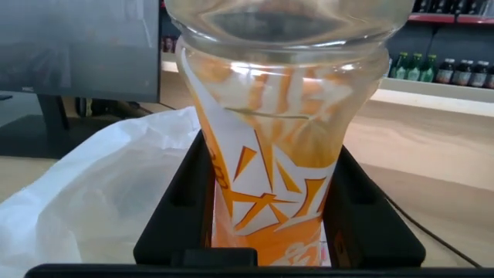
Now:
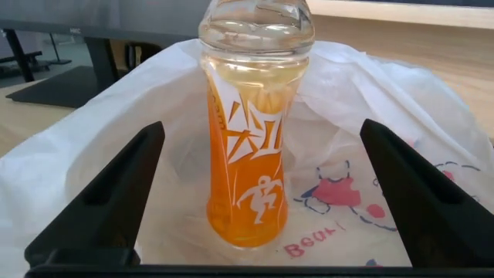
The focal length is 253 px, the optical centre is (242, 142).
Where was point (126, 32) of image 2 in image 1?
[78, 90]
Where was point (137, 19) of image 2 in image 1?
[87, 80]
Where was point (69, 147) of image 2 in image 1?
[39, 200]
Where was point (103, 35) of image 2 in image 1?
[55, 93]
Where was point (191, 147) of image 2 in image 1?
[129, 190]
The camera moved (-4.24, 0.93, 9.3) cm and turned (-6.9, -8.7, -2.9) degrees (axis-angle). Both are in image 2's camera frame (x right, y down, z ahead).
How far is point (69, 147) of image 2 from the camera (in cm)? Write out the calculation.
Match in image 1: (39, 200)
Lens distortion: small
With the camera's turn undone = (39, 200) rotated by (6.9, 8.7, 2.9) degrees = (97, 156)
Shift in x = 97 − 69 = 28 px
Pixels from centre = 97 − 242 = -145 px
Depth = (focal length × move right − pixels from centre × move ahead) / shift = (253 × (-4.24) − (-145) × 9.3) / 28 = (-1072.72 − (-1348.5)) / 28 = 275.78 / 28 = 9.8 cm
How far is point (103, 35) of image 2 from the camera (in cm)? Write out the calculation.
Match in image 1: (55, 93)
Lens distortion: small
With the camera's turn undone = (55, 93) rotated by (6.9, 8.7, 2.9) degrees = (107, 59)
Shift in y = 59 − 35 = 24 px
Pixels from centre = 59 − 142 = -83 px
Depth = (focal length × move down − pixels from centre × move ahead) / shift = (253 × 0.93 − (-83) × 9.3) / 24 = (235.29 − (-771.9)) / 24 = 1007.19 / 24 = 42.0 cm
